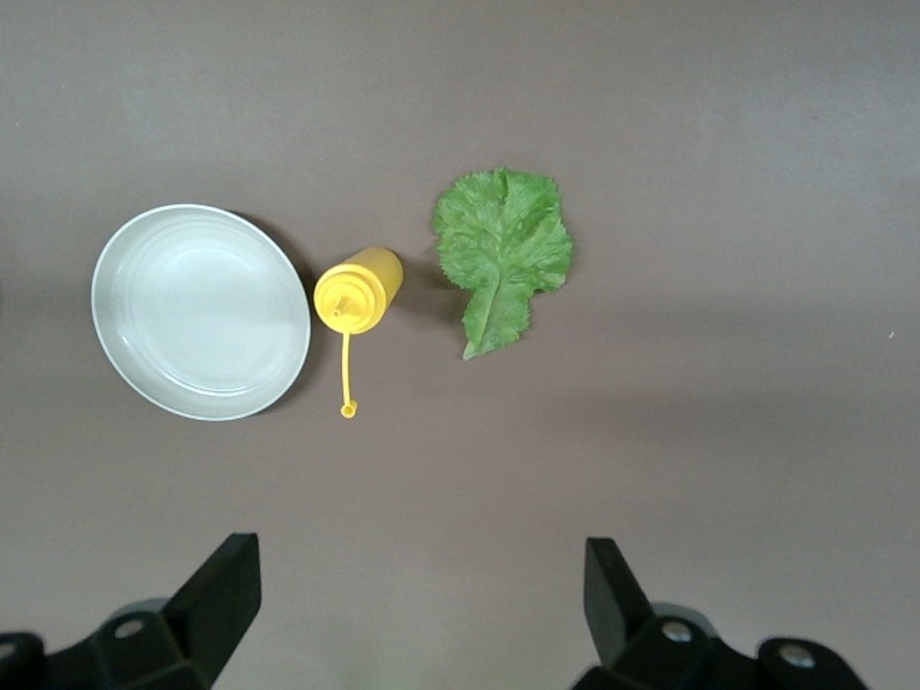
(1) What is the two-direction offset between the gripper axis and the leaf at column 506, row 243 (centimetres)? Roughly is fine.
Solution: 5 centimetres to the right, 11 centimetres up
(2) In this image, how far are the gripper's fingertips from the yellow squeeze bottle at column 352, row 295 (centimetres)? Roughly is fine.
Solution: around 22 centimetres
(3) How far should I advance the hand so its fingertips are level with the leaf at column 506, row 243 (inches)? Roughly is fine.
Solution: around 13 inches
